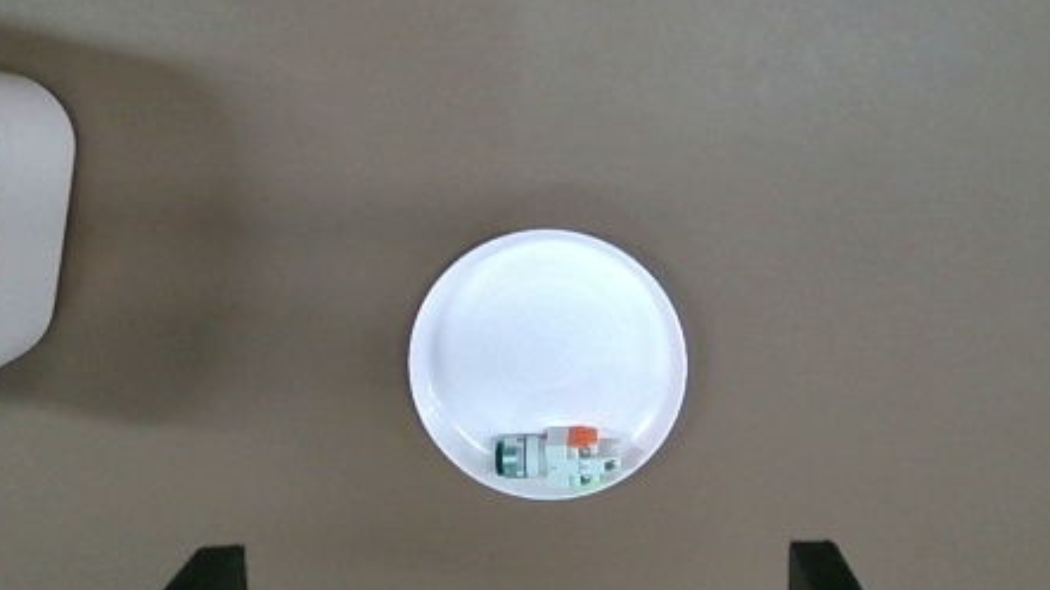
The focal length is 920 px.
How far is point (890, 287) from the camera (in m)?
0.611
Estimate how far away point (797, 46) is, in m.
0.594
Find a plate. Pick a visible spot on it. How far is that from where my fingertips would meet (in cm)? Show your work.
Where the fingertips would meet: at (518, 558), depth ≈ 16.4 cm
Plate: at (543, 332), depth ≈ 61.6 cm
Forward = object depth - fingertip depth = 61.6 - 16.4 = 45.2 cm
Right of the fingertips ≈ -1.3 cm
Down from the fingertips ≈ 1.3 cm
Distance = sqrt(forward^2 + right^2 + down^2) = sqrt(45.2^2 + (-1.3)^2 + 1.3^2) = 45.2 cm
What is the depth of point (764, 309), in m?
0.616
